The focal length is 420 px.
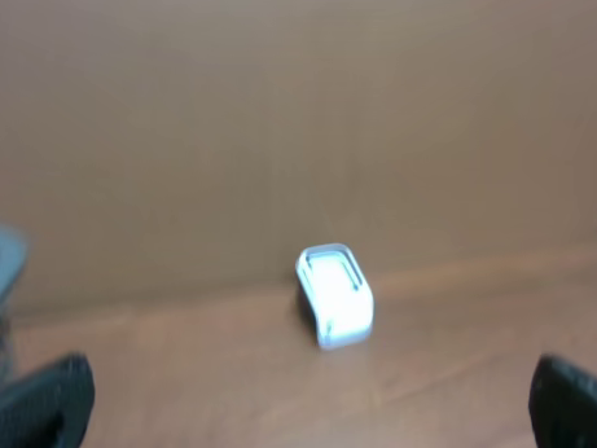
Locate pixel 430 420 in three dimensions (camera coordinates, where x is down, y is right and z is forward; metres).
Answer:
(0.240, 0.161, 0.507)

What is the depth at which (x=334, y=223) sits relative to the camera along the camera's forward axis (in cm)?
73.7

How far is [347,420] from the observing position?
0.506 meters

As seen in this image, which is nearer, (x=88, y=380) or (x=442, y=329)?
(x=88, y=380)

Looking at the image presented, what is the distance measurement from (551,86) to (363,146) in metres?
0.358

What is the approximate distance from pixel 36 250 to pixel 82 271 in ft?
0.228

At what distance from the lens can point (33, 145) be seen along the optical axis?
0.560 metres

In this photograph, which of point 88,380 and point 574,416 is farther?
point 88,380

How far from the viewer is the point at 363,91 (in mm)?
642

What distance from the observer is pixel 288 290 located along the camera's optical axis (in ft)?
2.423

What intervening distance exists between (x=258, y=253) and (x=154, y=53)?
1.128ft

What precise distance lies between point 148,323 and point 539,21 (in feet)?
2.564

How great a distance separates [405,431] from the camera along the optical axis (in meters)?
0.494

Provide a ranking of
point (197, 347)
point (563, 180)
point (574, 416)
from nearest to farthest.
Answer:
point (574, 416) → point (197, 347) → point (563, 180)

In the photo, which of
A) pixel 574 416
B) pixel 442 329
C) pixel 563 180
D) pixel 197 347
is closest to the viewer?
pixel 574 416

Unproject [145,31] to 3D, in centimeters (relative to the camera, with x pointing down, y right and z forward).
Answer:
(-24.3, -19.3, 53.3)

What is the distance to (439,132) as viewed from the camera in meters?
0.710

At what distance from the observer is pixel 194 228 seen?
0.673m

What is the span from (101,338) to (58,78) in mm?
363

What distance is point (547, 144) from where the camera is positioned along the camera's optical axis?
0.782 m

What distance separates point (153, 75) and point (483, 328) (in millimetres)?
616

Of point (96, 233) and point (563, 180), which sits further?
point (563, 180)

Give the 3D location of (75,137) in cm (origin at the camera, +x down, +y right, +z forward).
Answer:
(-11.6, -30.0, 56.9)
